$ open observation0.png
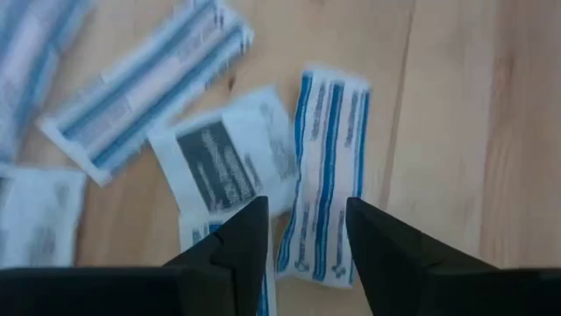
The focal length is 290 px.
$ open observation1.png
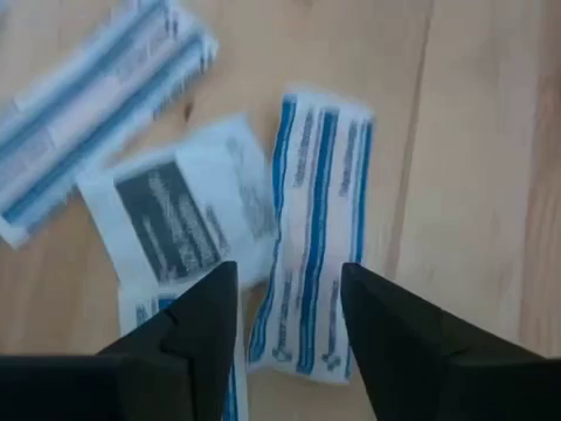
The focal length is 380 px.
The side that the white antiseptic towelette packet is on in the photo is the left.
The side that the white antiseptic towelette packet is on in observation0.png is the left.
